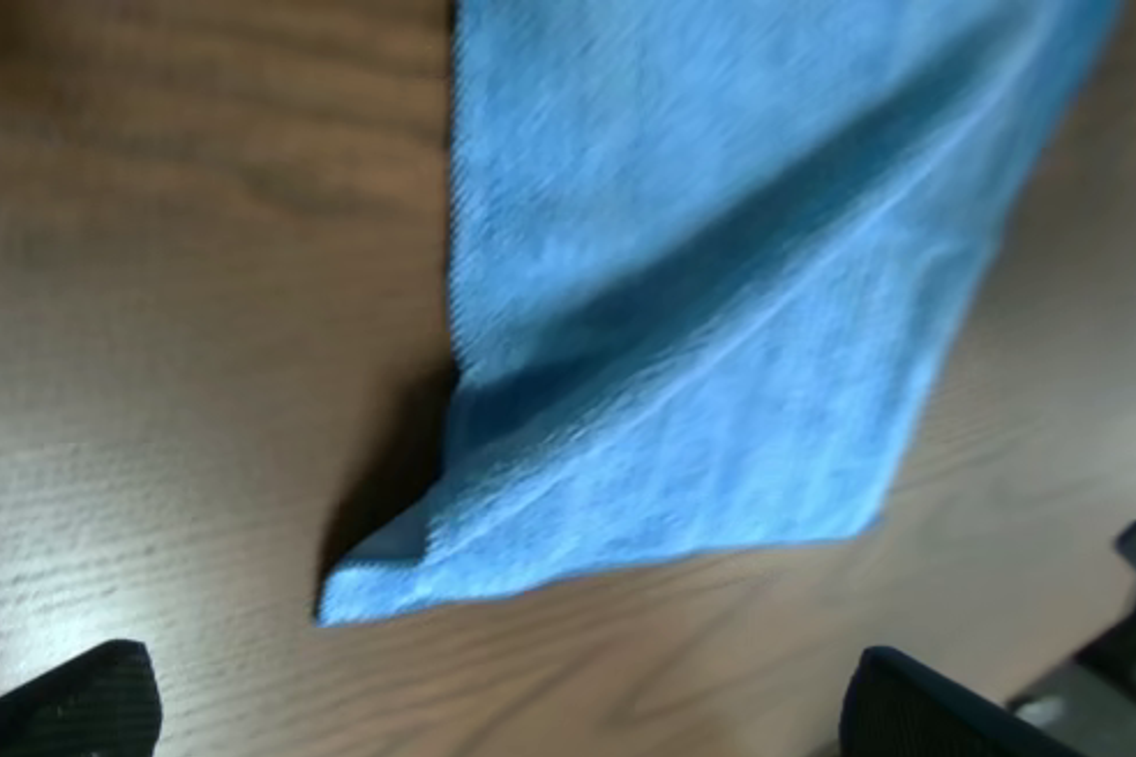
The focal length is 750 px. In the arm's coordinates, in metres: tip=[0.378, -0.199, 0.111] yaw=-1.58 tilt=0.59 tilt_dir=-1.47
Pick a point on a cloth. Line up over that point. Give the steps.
Cloth: pixel (742, 162)
Spot straight below the gripper: (220, 394)
Error right in the image ≈ 0.174 m
Error up in the image ≈ 0.052 m
Image right, in the arm's axes = (cos(yaw), sin(yaw)) = (cos(-1.58), sin(-1.58)) = (-0.009, -1.000)
Image up, in the arm's axes = (-sin(yaw), cos(yaw)) = (1.000, -0.009)
Move = error right · image right + error up · image up = 0.174 · (-0.009, -1.000) + 0.052 · (1.000, -0.009) = (0.050, -0.174) m
Goal = tip + move = (0.378, -0.199) + (0.050, -0.174) = (0.428, -0.373) m
Length of the move = √(0.050² + (-0.174)²) = 0.181 m
Lined up to begin with (within 0.02 m)? 0.181 ≥ 0.02, so no
